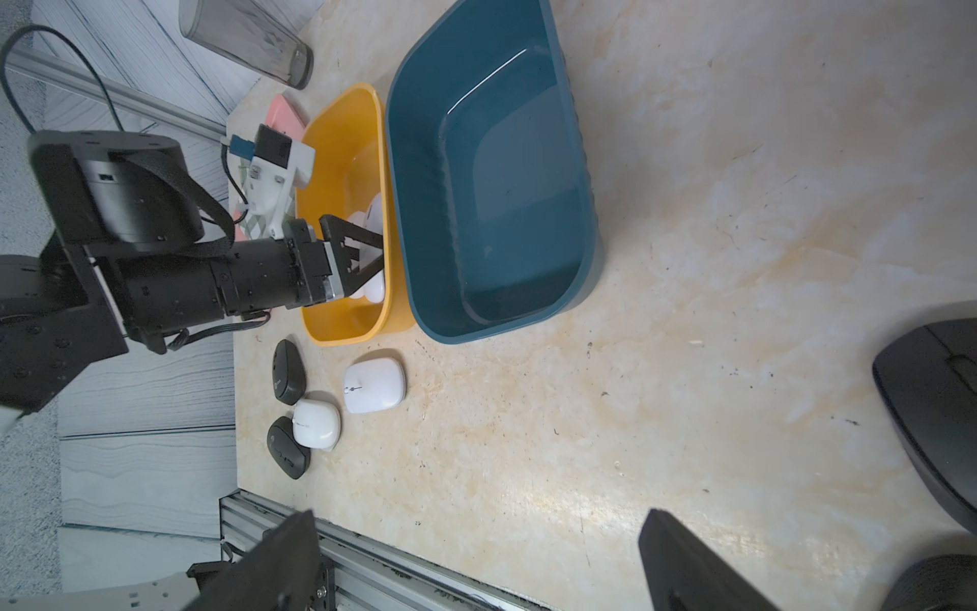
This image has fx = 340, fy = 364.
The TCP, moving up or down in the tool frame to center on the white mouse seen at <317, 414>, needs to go 22 cm down.
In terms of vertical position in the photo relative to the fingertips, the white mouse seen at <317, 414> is further up.
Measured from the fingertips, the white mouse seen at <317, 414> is 43 cm away.
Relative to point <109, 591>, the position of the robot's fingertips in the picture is higher.
